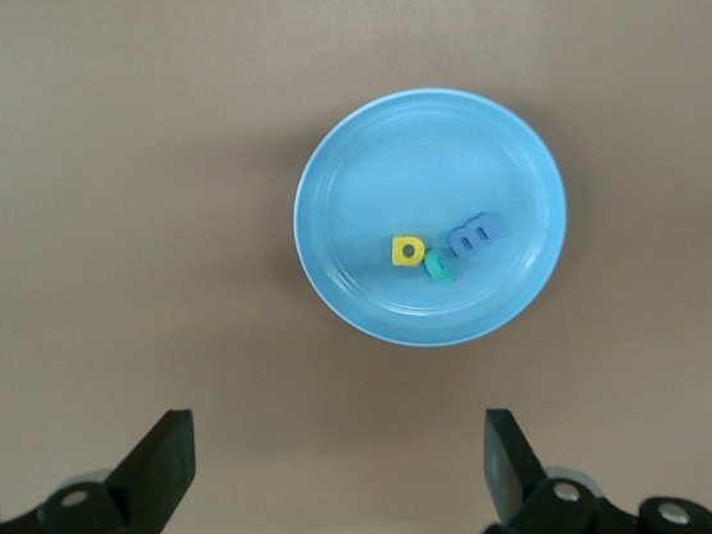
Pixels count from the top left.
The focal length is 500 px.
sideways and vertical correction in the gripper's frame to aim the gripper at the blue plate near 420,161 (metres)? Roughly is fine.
right by 0.05; up by 0.10
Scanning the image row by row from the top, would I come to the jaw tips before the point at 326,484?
yes
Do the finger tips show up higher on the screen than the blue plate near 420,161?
no
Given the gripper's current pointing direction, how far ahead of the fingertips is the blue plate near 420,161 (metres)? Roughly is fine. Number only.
0.21
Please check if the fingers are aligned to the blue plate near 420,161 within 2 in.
no
